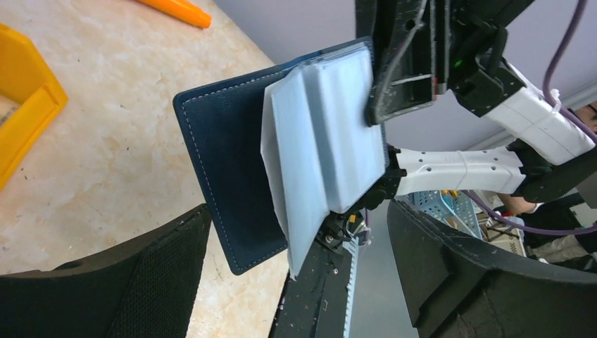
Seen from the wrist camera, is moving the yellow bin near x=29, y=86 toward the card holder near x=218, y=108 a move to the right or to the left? Right
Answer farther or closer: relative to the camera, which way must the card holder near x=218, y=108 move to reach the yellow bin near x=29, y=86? Farther
